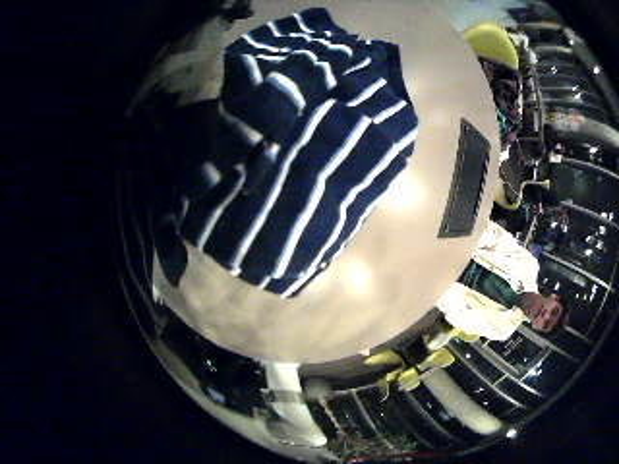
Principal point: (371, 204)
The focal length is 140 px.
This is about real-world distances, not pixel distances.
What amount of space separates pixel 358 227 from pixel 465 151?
0.782 ft

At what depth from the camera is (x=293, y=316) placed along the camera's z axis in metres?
0.167

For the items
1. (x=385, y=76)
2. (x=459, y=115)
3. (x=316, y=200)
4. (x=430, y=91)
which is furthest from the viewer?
(x=459, y=115)

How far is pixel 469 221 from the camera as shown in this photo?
0.288m

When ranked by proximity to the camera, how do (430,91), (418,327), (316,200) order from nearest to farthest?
(316,200)
(430,91)
(418,327)

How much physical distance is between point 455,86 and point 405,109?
0.184 metres

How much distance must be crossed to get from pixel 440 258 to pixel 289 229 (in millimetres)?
286

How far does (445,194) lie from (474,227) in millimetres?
169

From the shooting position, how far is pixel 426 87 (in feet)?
0.556

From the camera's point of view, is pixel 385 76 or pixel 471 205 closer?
pixel 385 76

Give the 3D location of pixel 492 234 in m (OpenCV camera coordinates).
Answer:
(0.560, 0.141, 0.542)

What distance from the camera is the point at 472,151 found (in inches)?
9.50

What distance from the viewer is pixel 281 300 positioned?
0.155m

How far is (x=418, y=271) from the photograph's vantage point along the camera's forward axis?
253 mm

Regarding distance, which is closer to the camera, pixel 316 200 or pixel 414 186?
pixel 316 200

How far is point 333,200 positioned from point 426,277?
266 millimetres

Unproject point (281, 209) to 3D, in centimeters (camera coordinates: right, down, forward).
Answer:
(-6.2, 0.4, 9.0)

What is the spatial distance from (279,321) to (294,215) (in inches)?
8.27

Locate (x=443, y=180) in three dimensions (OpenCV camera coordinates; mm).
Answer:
(120, -39, 223)

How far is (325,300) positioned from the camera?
0.603 ft

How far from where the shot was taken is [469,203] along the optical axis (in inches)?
10.68

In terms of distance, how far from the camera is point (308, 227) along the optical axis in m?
0.095

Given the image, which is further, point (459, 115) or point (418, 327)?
point (418, 327)
